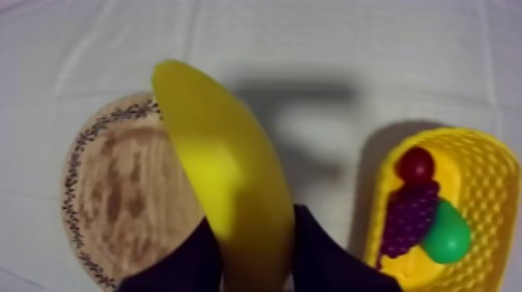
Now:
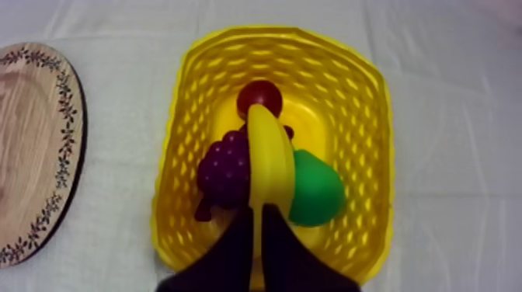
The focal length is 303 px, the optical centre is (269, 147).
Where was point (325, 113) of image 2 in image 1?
[461, 165]
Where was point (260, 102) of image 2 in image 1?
[422, 172]
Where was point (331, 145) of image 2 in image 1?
[463, 192]
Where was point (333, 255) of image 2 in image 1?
[457, 281]
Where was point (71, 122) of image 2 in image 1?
hidden
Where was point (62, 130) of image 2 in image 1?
hidden
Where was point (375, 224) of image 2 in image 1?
[491, 269]
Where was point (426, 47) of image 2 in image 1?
out of view
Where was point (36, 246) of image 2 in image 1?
out of view
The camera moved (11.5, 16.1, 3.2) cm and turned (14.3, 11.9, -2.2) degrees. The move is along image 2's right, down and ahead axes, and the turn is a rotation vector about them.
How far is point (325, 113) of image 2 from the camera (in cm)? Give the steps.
Same point in image 1: (461, 165)
Lens distortion: too large to triangulate
Depth by eye ≈ 33.8 cm
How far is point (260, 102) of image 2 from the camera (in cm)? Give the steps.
Same point in image 1: (422, 172)
Lens distortion: too large to triangulate
Depth by eye ≈ 29.9 cm
